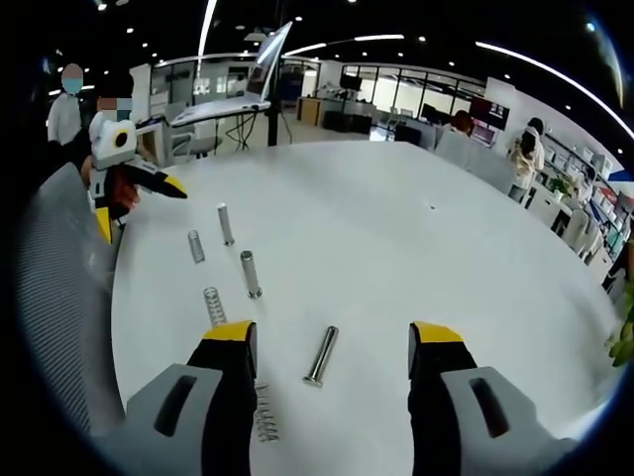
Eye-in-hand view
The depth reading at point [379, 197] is 43 centimeters.
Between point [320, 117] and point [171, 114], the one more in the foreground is point [171, 114].
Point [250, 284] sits 19 centimeters from the camera.
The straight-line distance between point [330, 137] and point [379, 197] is 410 centimeters.
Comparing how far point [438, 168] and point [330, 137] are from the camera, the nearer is point [438, 168].
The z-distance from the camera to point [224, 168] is 47 centimeters.
